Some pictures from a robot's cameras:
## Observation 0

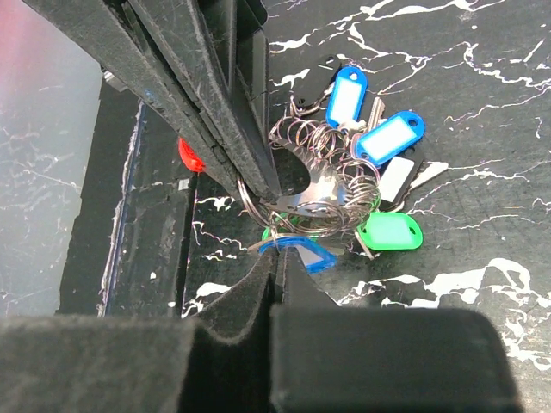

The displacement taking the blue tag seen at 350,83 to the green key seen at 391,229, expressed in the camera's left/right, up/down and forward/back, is 1.7 centimeters right, 9.4 centimeters down and 3.9 centimeters back.
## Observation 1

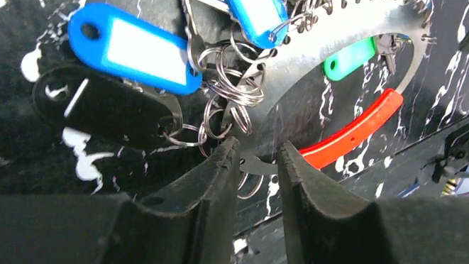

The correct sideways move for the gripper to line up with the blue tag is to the left.
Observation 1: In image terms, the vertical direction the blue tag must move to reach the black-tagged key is down.
